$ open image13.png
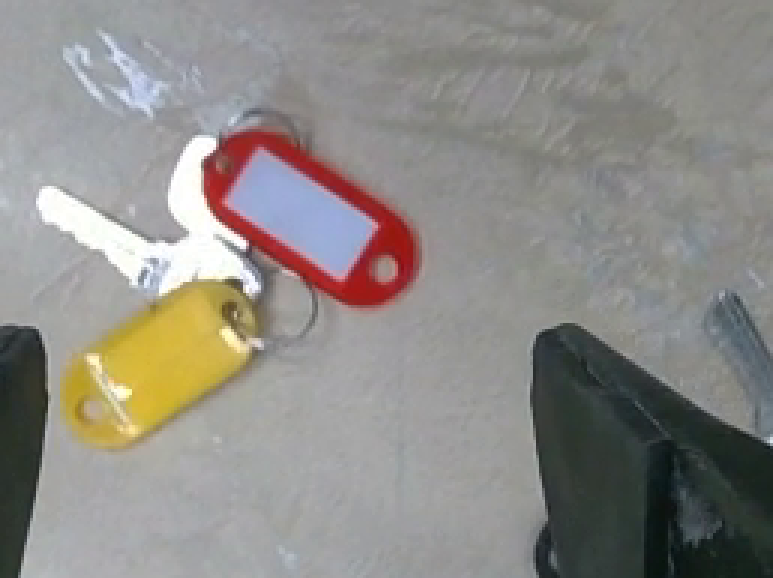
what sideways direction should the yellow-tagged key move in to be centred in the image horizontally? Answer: right
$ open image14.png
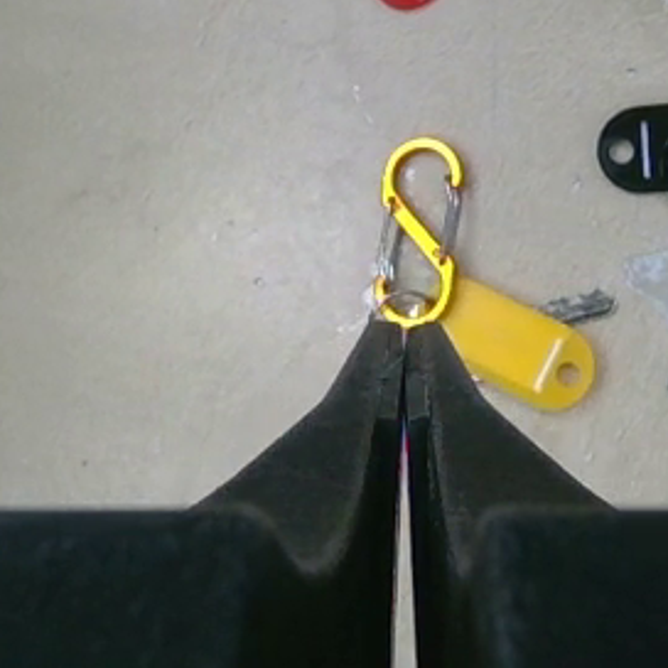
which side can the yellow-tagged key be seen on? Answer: right
